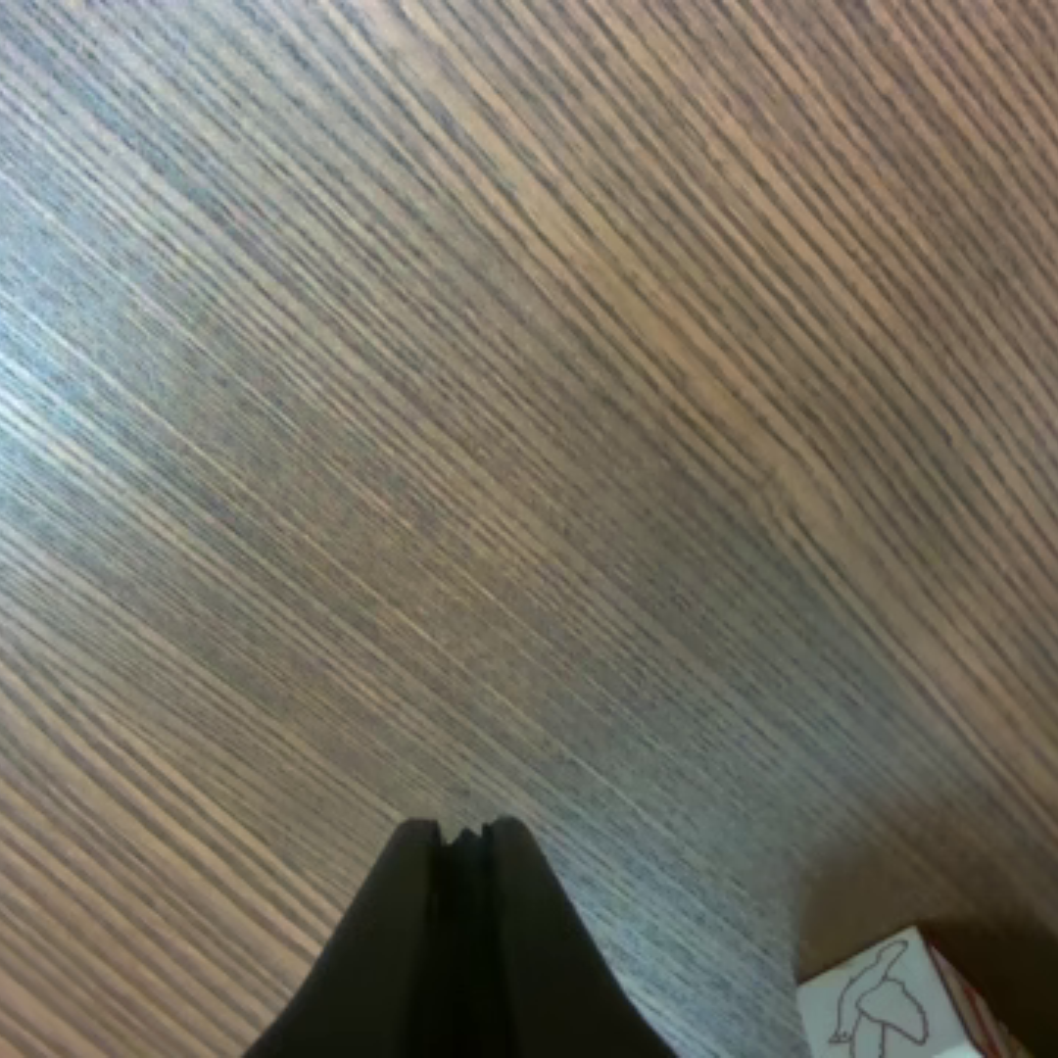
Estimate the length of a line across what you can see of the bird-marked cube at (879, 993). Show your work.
True span ≈ 3.5 cm
Edges: (797, 993), (977, 993)
Span in pixels = 977 − 797 = 180 px
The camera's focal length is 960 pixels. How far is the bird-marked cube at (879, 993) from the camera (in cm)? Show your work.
Distance from the camera = focal length × true span ÷ span in pixels = 960 × 3.5 ÷ 180 = 18.7 cm
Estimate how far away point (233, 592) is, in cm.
18.1
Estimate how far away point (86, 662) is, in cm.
18.9
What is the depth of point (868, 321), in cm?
15.4
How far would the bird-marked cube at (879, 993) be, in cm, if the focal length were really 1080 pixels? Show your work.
Distance from the camera = focal length × true span ÷ span in pixels = 1080 × 3.5 ÷ 180 = 21.0 cm
